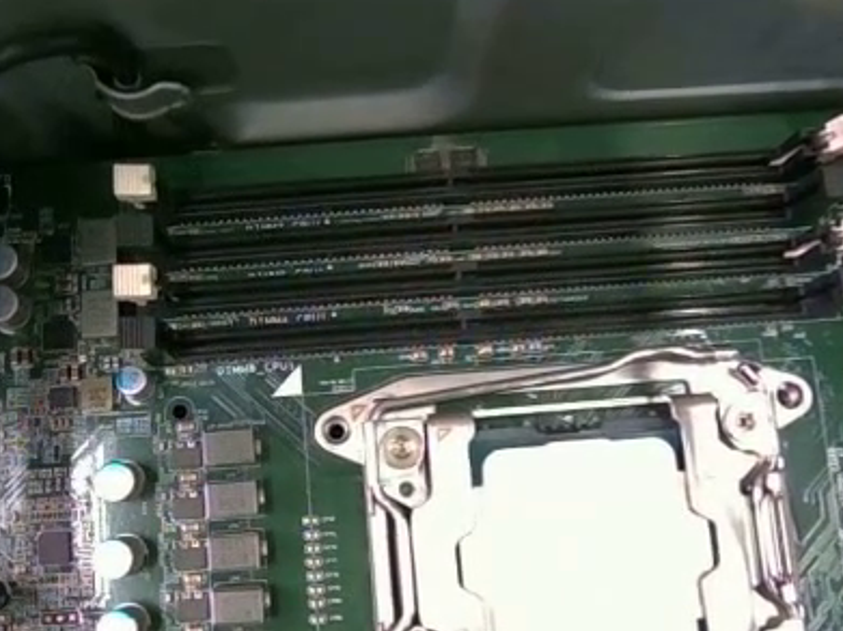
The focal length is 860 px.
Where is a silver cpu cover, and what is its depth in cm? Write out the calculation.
Location: (619, 552)
Opposite edges: (374, 582), (790, 521)
Size in the image = sqrt((790 - 374)^2 + (582 - 521)^2) = 420 px
True size: about 8.3 cm
Depth = focal length * true size / size in the image = 860 * 8.3 / 420 = 17.0 cm
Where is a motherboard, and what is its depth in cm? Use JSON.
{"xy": [134, 502], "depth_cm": 17.5}
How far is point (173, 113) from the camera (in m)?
0.174
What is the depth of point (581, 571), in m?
0.164
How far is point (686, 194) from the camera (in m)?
0.182
